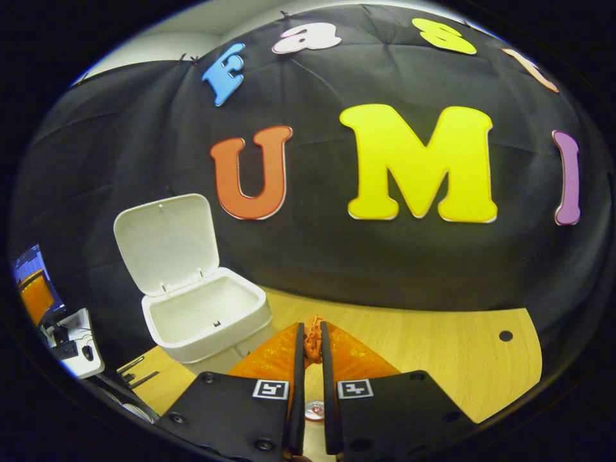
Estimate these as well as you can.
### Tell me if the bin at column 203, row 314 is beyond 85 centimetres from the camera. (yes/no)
No

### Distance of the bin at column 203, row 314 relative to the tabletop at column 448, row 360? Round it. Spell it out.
Sixty-two centimetres

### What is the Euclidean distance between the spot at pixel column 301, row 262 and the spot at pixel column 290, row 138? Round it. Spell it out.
Thirty-nine centimetres

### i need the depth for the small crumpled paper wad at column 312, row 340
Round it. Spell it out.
Eleven centimetres

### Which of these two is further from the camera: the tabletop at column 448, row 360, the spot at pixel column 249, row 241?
The spot at pixel column 249, row 241

